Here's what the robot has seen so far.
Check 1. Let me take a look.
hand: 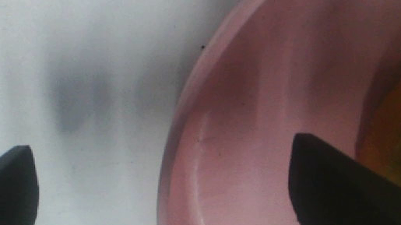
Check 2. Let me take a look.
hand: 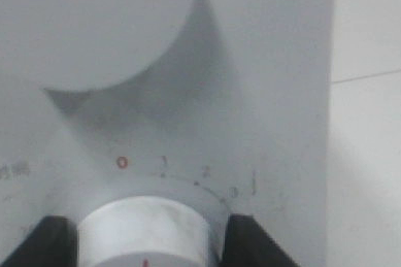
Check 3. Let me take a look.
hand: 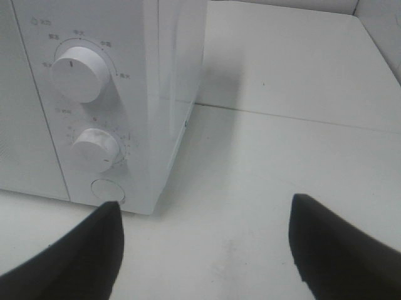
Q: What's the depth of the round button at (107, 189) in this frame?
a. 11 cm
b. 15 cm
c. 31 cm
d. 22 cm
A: c
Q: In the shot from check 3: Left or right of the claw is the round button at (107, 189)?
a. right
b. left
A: b
